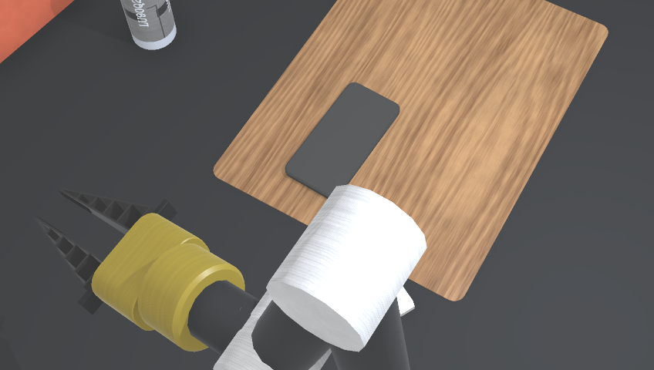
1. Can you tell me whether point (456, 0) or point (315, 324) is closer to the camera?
Point (315, 324)
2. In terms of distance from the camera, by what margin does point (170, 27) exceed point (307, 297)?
58.1 cm
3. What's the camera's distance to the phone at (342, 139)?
99.8 cm
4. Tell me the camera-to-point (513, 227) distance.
95.5 cm
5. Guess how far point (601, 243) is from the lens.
94.5 cm
